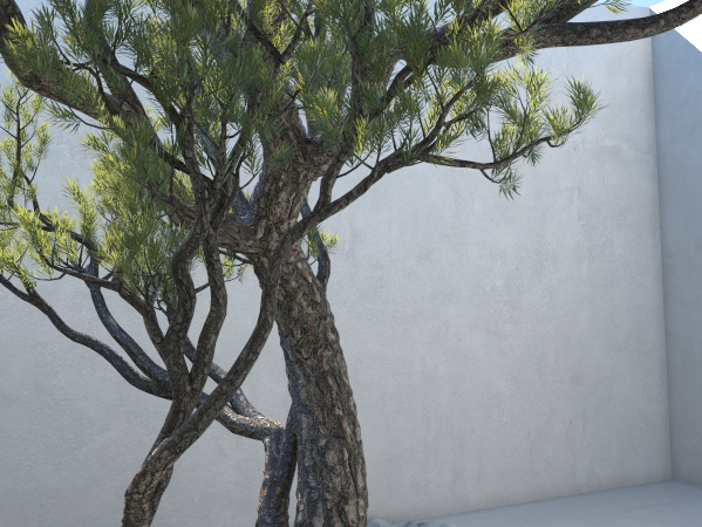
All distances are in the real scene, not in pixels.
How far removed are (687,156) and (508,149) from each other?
15.4 ft

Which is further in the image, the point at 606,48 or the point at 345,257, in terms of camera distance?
the point at 606,48

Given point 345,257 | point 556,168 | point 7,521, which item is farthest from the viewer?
point 556,168

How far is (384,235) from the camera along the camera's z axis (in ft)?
17.3

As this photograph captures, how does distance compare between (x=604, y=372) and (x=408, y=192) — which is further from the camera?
(x=604, y=372)

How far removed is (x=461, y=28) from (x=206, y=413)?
2.14 ft

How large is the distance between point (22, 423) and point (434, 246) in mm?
2134

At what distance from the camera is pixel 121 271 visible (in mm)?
1598

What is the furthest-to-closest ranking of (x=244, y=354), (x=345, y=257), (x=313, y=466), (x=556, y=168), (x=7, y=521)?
(x=556, y=168) → (x=345, y=257) → (x=7, y=521) → (x=313, y=466) → (x=244, y=354)

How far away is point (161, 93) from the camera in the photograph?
138cm

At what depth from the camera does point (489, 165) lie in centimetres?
129

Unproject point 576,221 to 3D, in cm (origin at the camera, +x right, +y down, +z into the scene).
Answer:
(125, -23, 569)

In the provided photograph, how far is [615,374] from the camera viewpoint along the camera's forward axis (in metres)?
5.75

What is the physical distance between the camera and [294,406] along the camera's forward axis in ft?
6.83

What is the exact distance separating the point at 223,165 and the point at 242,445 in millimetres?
3740

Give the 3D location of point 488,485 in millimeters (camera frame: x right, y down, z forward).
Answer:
(725, 1175, 5432)

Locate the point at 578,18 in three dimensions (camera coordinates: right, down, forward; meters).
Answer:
(1.28, -1.38, 5.74)

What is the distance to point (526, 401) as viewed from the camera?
18.2ft

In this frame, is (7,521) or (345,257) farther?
(345,257)

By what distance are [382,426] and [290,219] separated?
336cm

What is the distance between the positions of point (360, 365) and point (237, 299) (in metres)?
0.71

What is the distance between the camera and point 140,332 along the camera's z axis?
190 inches

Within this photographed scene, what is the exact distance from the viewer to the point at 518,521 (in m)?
5.08
